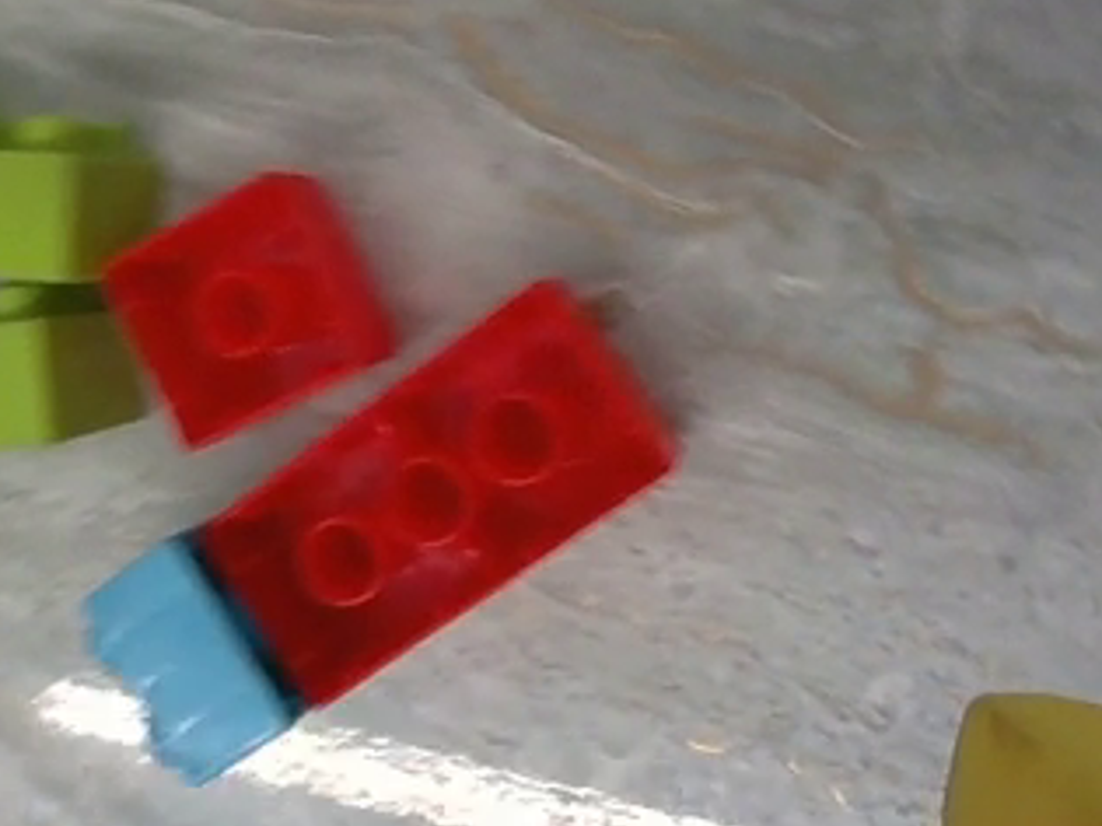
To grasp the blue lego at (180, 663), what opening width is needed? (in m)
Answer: 0.02m
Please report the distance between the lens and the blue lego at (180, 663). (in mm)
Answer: 196mm
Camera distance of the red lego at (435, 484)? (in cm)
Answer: 20cm
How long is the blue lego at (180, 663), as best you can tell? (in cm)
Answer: 3cm
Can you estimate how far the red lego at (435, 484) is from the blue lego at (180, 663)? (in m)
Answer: 0.04m
